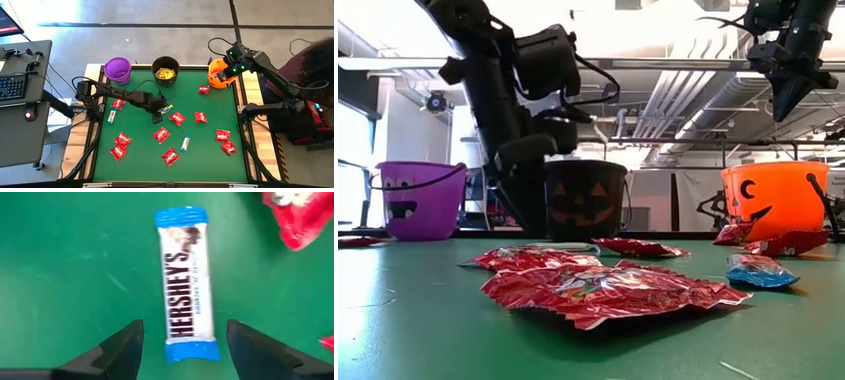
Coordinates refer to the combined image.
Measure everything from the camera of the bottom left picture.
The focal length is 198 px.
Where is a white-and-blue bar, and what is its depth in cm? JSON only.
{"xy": [186, 283], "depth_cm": 12.6}
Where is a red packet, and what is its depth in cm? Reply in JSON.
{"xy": [305, 211], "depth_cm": 11.5}
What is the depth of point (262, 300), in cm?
12.9
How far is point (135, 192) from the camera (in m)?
0.127
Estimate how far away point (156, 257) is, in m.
0.128
